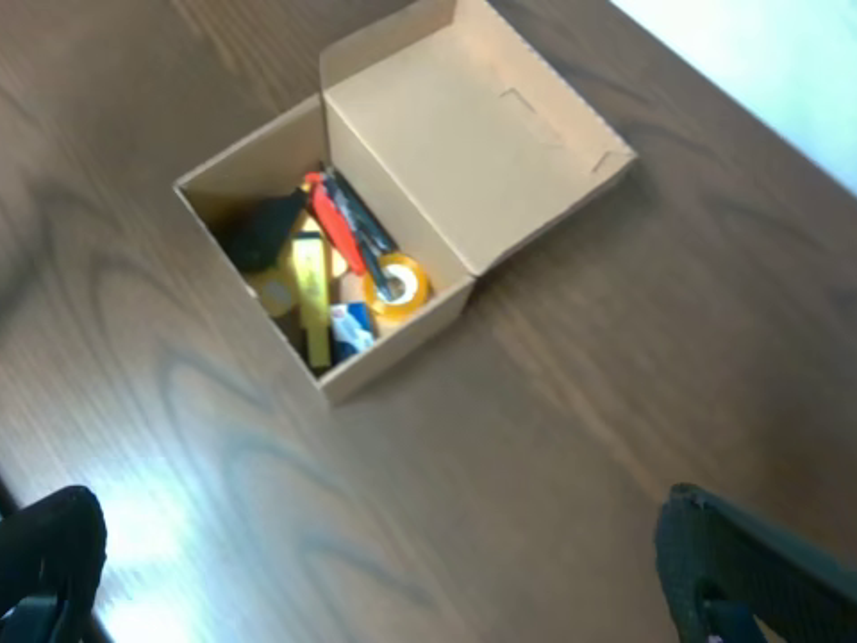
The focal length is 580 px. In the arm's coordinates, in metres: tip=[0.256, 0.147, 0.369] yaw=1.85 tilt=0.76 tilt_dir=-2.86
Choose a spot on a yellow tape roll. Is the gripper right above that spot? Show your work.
Yellow tape roll: pixel (406, 275)
Going straight down, the gripper lands at: (376, 519)
Error right in the picture ~ 0.025 m
Error up in the picture ~ 0.198 m
Picture right, in the arm's axes = (cos(yaw), sin(yaw)) = (cos(1.85), sin(1.85)) = (-0.276, 0.961)
Picture up, in the arm's axes = (-sin(yaw), cos(yaw)) = (-0.961, -0.276)
Move = error right * picture right + error up * picture up = 0.025 * (-0.276, 0.961) + 0.198 * (-0.961, -0.276) = (-0.197, -0.031) m
Target = tip + move = (0.256, 0.147) + (-0.197, -0.031) = (0.059, 0.116) m
Length of the move = sqrt((-0.197)**2 + (-0.031)**2) = 0.199 m
Lined up (within 0.02 m)? 0.199 >= 0.02, so no
